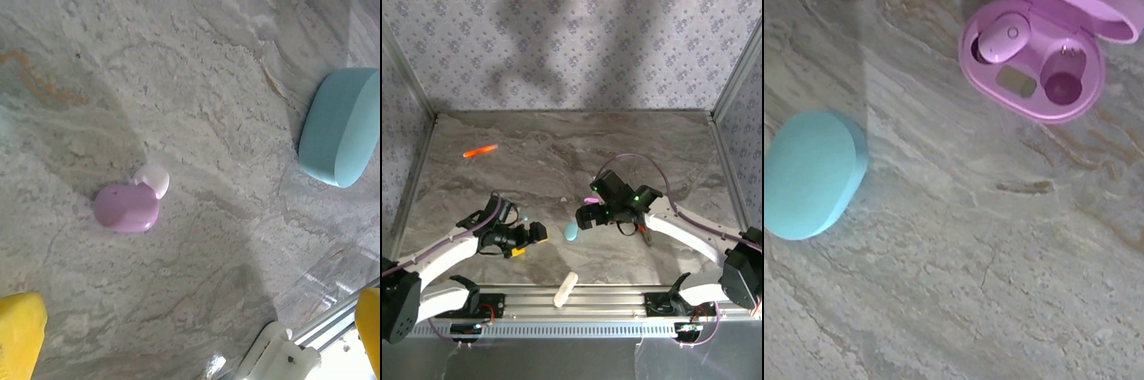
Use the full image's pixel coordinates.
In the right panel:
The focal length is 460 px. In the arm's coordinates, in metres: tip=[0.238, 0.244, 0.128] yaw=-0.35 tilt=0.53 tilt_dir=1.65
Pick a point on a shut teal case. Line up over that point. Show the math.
Shut teal case: pixel (811, 174)
Spot straight below the gripper: (983, 234)
Error right in the image ≈ -0.068 m
Error up in the image ≈ 0.028 m
Image right, in the arm's axes = (cos(yaw), sin(yaw)) = (cos(-0.35), sin(-0.35)) = (0.939, -0.343)
Image up, in the arm's axes = (-sin(yaw), cos(yaw)) = (0.343, 0.939)
Move = error right * image right + error up * image up = -0.068 * (0.939, -0.343) + 0.028 * (0.343, 0.939) = (-0.054, 0.050) m
Target = tip + move = (0.238, 0.244) + (-0.054, 0.050) = (0.184, 0.294) m
Distance to move = sqrt((-0.054)^2 + 0.050^2) = 0.074 m
Lined up to begin with (within 0.02 m)? 0.074 >= 0.02, so no
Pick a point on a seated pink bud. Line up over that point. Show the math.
Seated pink bud: pixel (1000, 42)
Spot straight below the gripper: (983, 234)
Error right in the image ≈ 0.012 m
Error up in the image ≈ 0.078 m
Image right, in the arm's axes = (cos(yaw), sin(yaw)) = (cos(-0.35), sin(-0.35)) = (0.939, -0.343)
Image up, in the arm's axes = (-sin(yaw), cos(yaw)) = (0.343, 0.939)
Move = error right * image right + error up * image up = 0.012 * (0.939, -0.343) + 0.078 * (0.343, 0.939) = (0.038, 0.069) m
Target = tip + move = (0.238, 0.244) + (0.038, 0.069) = (0.276, 0.313) m
Distance to move = sqrt(0.038^2 + 0.069^2) = 0.079 m
Lined up to begin with (within 0.02 m)? 0.079 >= 0.02, so no
